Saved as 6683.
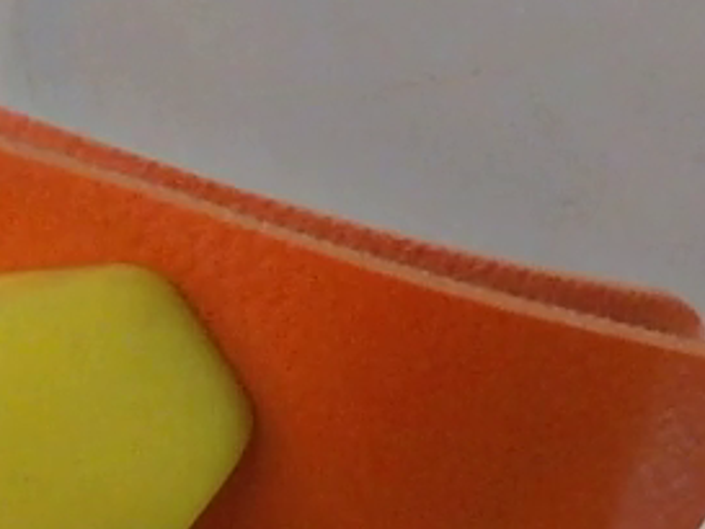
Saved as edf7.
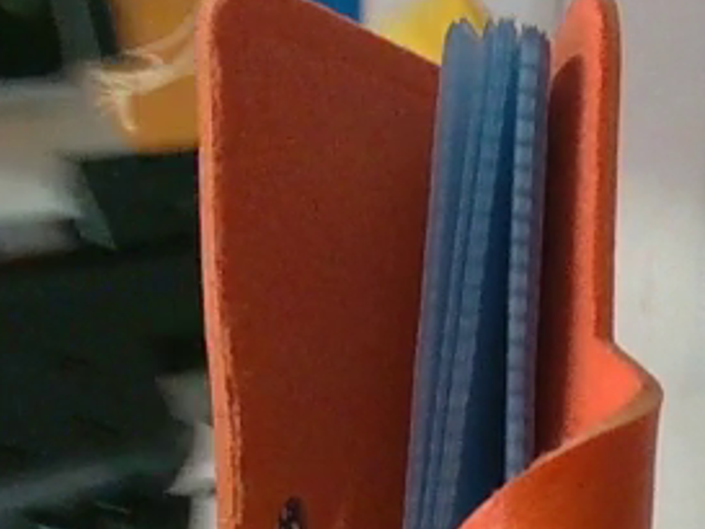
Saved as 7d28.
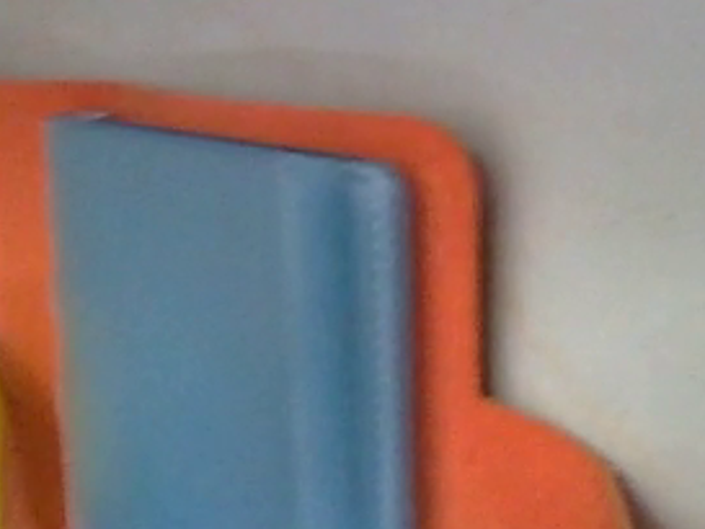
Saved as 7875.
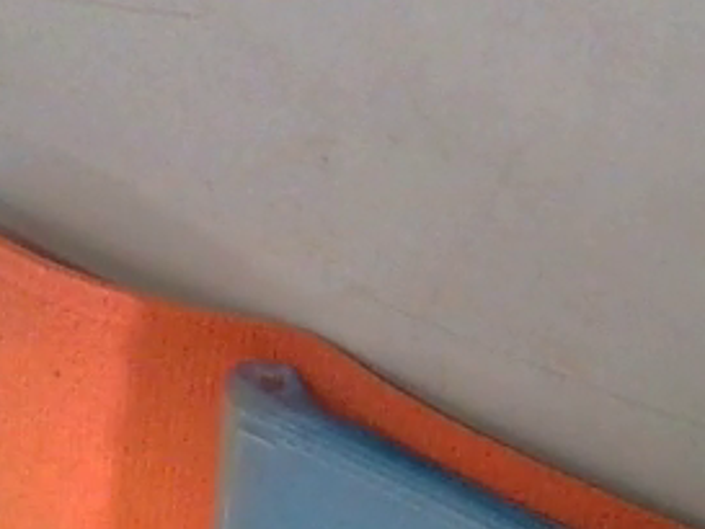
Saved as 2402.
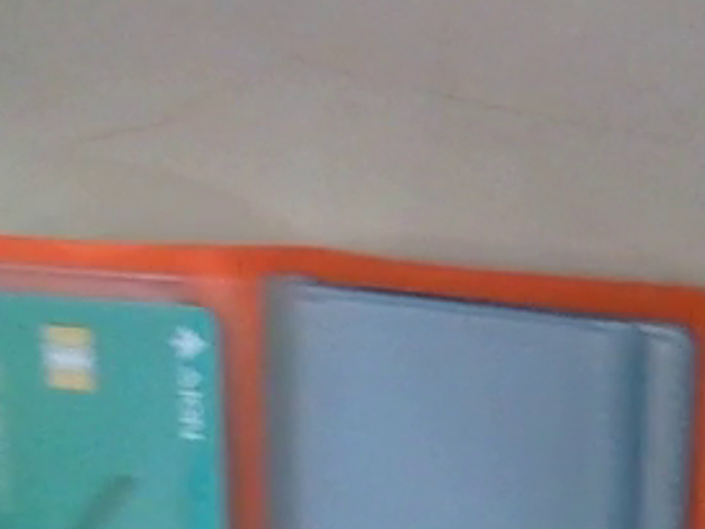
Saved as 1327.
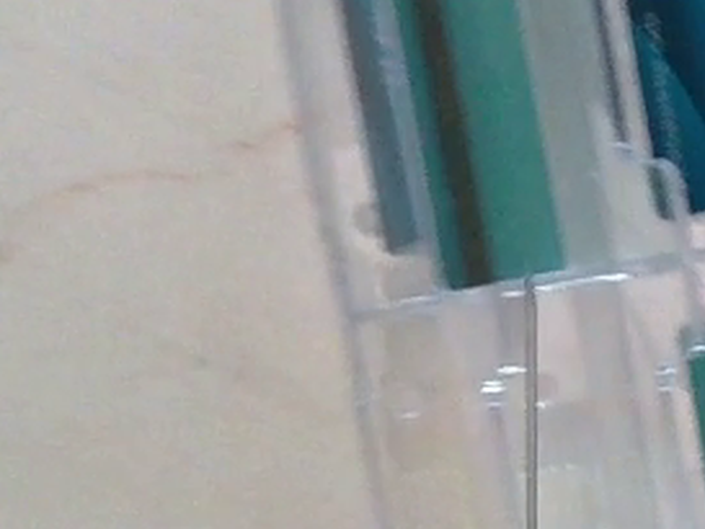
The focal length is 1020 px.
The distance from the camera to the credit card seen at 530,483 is 20.1 centimeters.
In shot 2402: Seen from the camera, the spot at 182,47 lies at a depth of 18.1 centimeters.
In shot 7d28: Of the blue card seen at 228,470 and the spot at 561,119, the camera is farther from the blue card seen at 228,470.
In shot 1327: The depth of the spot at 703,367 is 14.9 centimeters.
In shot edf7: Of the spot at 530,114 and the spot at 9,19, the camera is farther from the spot at 9,19.
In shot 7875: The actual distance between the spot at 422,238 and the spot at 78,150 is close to 6.0 centimeters.
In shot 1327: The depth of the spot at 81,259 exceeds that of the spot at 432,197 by 6.3 centimeters.
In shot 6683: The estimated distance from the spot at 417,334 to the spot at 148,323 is 1.8 centimeters.
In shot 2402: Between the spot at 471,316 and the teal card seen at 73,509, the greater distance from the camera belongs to the teal card seen at 73,509.
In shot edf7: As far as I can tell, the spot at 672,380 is 44.5 centimeters from the camera.
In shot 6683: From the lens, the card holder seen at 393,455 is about 7.6 centimeters away.
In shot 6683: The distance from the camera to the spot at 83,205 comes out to 7.0 centimeters.
